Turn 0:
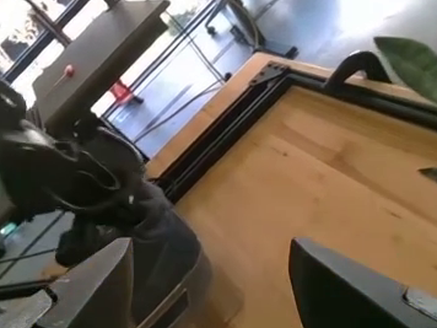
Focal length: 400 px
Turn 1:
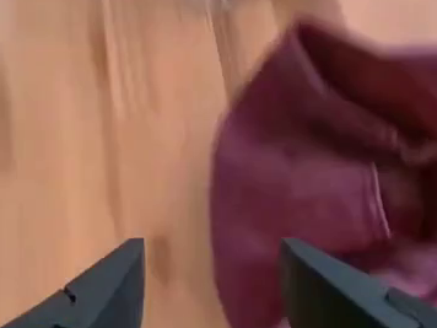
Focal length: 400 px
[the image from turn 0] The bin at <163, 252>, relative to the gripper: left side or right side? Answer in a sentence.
Relative to the gripper, the bin at <163, 252> is on the left.
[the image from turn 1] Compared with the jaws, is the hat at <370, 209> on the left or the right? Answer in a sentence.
To line up with the hat at <370, 209>, the gripper must shift right.
